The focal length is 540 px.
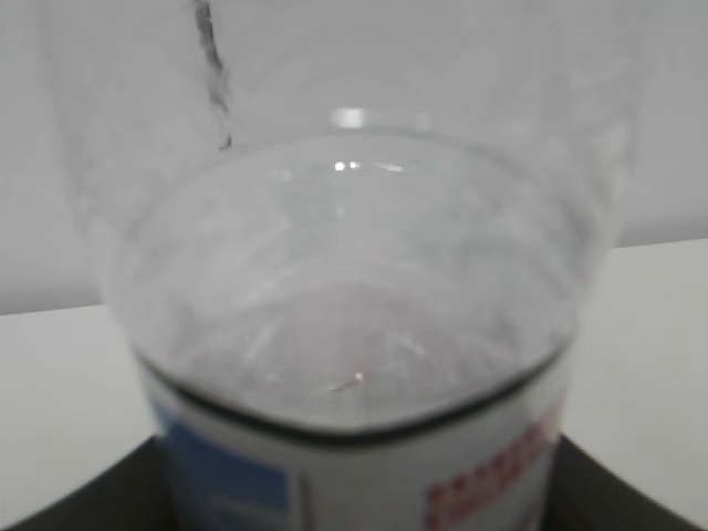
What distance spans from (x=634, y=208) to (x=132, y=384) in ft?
1.103

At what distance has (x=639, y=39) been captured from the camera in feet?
1.060

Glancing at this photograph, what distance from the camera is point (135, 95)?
0.297 meters

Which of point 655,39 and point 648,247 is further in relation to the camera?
point 648,247

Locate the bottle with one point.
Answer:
[354,278]

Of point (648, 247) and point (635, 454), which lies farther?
point (648, 247)

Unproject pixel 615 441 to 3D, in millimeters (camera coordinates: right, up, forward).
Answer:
(111, -83, 234)

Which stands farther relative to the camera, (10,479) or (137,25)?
(137,25)

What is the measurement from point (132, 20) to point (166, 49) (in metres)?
0.020

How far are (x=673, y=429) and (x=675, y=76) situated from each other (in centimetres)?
21.5

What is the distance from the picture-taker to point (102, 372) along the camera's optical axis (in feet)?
0.954

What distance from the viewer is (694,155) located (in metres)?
0.363

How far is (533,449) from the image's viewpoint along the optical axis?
8.8 centimetres

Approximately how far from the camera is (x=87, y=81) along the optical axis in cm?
28.6

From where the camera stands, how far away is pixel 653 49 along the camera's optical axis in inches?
12.85

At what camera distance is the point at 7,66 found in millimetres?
283

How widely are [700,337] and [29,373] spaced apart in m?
0.358

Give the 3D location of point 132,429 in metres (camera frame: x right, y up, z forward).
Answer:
(-0.103, -0.084, 0.254)
